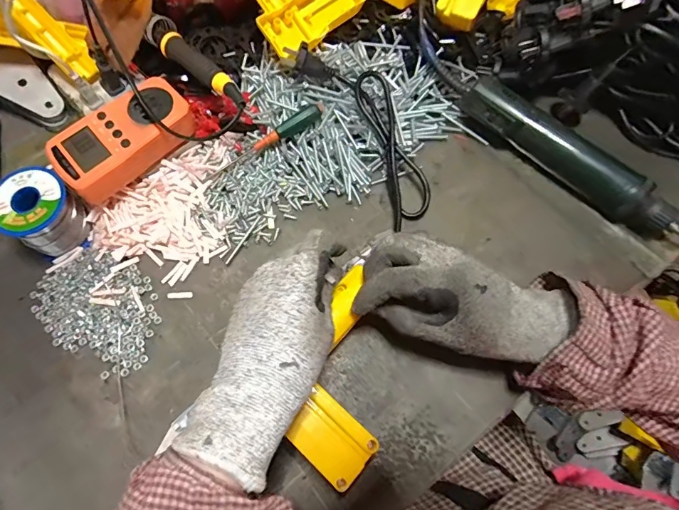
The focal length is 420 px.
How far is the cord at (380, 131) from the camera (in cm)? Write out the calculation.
Edges: (304, 46), (413, 220)
Physical size ≈ 20.1 cm
Size in the image = sqrt((413 - 304)^2 + (220 - 46)^2) = 205 px
Distance = focal length * physical size / size in the image = 420 * 20.1 / 205 = 41.2 cm
